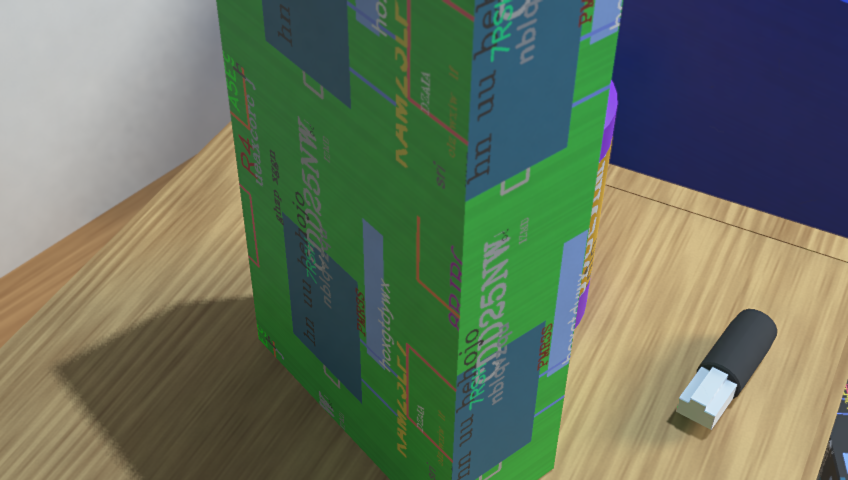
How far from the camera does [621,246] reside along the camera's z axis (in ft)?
1.34

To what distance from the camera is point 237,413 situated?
1.166 feet

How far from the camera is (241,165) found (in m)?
0.32

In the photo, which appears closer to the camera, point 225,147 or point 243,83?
point 243,83

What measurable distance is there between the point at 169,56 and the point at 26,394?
0.55 meters

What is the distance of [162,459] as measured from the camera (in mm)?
343

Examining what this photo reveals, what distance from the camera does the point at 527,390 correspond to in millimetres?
303

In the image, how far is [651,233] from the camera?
415mm

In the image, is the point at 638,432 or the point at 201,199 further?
the point at 201,199

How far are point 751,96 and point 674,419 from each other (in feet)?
1.33

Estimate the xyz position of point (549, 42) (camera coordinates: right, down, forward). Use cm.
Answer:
(2.4, -3.8, 22.6)

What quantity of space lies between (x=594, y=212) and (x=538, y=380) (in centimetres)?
6.6

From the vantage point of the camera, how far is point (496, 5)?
0.689ft

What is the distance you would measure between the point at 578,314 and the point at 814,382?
75mm

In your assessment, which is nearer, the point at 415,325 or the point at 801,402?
the point at 415,325

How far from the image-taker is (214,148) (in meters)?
0.45

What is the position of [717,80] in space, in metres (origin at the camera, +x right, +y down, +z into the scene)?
(0.180, -0.098, 0.727)

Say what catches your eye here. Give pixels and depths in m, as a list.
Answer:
- plug (727, 367): 0.353 m
